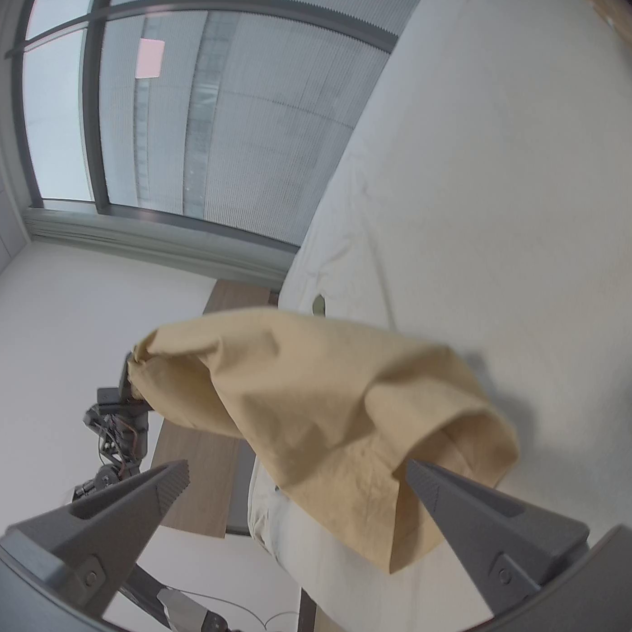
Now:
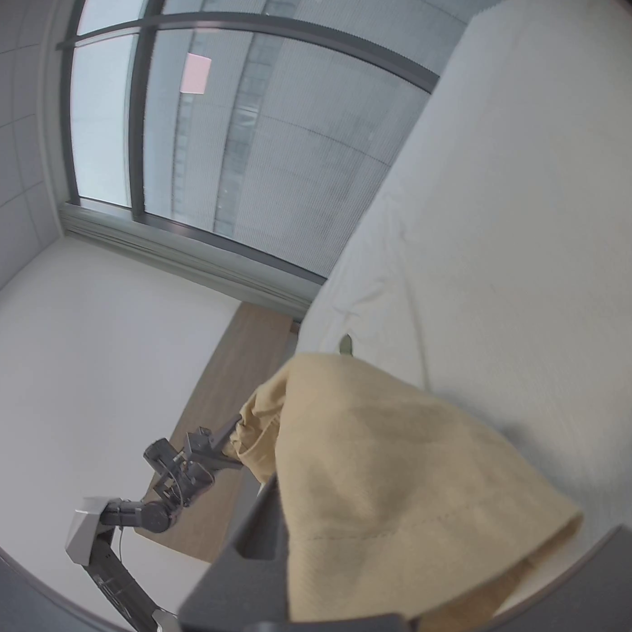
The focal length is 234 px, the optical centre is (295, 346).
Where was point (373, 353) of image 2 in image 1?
[344, 307]
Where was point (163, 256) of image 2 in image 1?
[134, 245]
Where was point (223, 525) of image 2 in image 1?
[226, 501]
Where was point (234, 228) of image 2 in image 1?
[204, 208]
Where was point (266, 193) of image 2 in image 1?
[231, 167]
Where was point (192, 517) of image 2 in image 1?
[194, 495]
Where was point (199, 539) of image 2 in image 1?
[204, 518]
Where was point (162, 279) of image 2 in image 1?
[136, 268]
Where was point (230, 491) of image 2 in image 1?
[228, 465]
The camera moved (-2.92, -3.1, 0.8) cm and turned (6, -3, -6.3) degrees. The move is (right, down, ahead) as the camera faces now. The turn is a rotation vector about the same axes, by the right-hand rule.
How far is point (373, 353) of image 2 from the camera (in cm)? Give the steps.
Match in image 1: (344, 307)
Lens distortion: small
With the camera's turn undone = (344, 307) rotated by (-6, 3, 6.3) degrees = (359, 338)
Parallax in y = 338 - 353 = -15 px
Pixels from centre = 338 - 346 = -8 px
Depth = (focal length × move down - pixels from centre × move ahead) / parallax = (234 × (-3.1) - (-8) × 0.8) / (-15) = (-725.4 - (-6.4)) / (-15) = -719 / (-15) = 47.9 cm
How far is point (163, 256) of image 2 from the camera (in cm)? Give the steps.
Match in image 1: (134, 245)
Lens distortion: too large to triangulate
Estimated depth ≈ 159.7 cm
